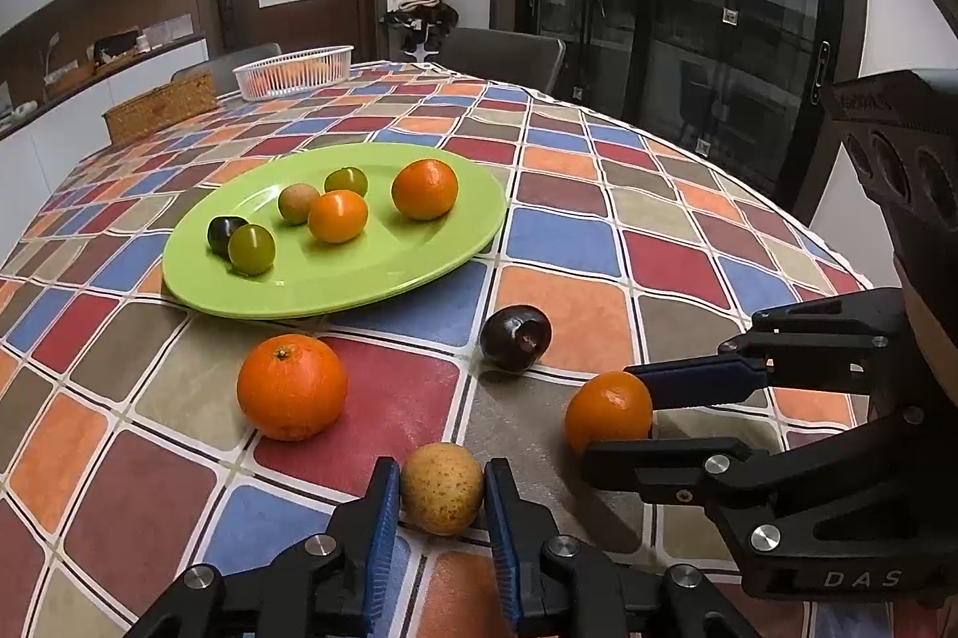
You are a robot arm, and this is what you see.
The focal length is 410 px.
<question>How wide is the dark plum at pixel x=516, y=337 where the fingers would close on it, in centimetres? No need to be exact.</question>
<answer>3</answer>
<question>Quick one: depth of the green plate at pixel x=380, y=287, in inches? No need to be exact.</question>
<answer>7</answer>
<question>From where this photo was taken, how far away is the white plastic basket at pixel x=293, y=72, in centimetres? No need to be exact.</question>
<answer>60</answer>
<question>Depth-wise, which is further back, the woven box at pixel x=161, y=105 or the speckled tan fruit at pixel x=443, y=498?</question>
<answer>woven box</answer>
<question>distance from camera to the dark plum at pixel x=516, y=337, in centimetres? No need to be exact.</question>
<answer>15</answer>
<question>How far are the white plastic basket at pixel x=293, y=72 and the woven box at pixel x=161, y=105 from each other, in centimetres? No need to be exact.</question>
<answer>30</answer>
